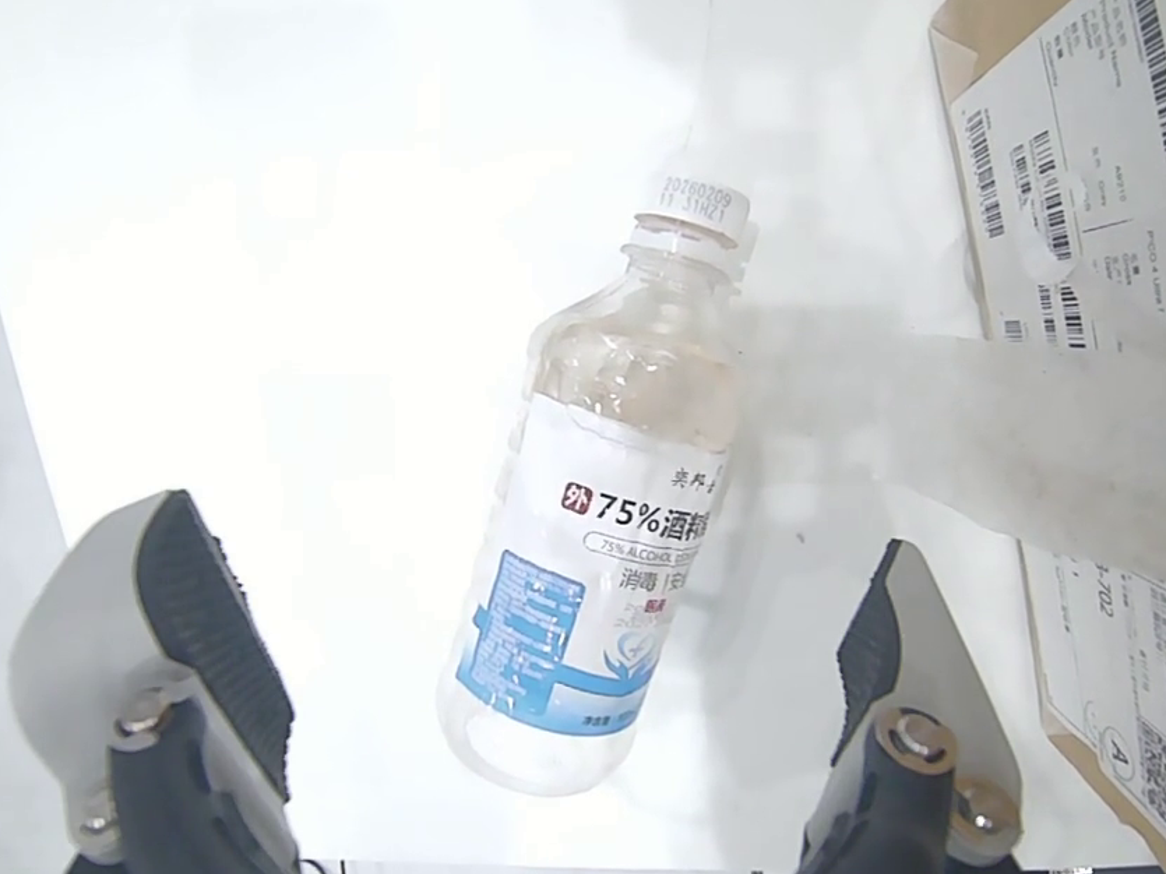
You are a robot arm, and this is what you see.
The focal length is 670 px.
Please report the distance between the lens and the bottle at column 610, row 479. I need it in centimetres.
17.0 centimetres
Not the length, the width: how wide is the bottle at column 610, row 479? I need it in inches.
2.2 inches
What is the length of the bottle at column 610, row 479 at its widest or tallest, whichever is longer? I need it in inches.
6.8 inches
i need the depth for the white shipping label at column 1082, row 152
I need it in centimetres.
13.0 centimetres
